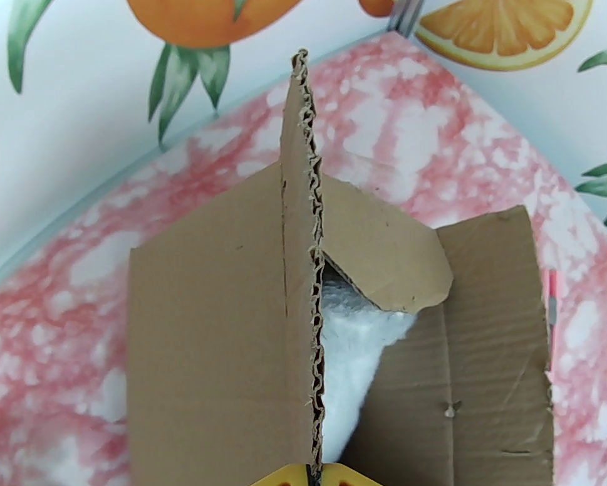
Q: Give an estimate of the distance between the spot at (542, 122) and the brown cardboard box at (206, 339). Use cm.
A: 59.7 cm
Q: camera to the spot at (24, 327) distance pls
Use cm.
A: 33.9 cm
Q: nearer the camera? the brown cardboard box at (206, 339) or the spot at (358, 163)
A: The brown cardboard box at (206, 339)
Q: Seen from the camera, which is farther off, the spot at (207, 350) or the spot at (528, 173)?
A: The spot at (528, 173)
